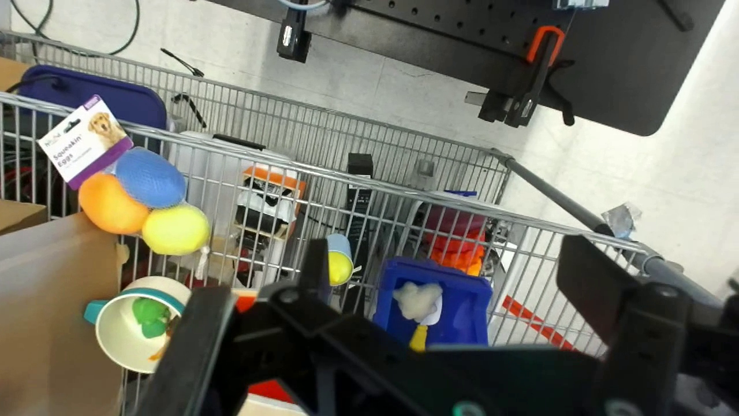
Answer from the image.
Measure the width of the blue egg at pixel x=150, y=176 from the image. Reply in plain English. Around 2.3 inches, I'd say.
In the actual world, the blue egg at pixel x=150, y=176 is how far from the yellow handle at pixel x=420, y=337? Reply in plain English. I get 16.5 inches.
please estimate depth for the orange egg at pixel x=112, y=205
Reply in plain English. 20.0 inches from the camera.
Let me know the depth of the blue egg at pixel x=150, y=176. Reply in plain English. About 19.7 inches from the camera.
